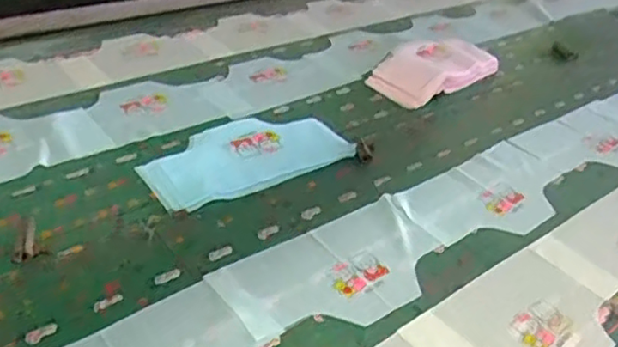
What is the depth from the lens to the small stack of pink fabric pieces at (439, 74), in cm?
129.8
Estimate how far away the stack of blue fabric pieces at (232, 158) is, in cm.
98.1
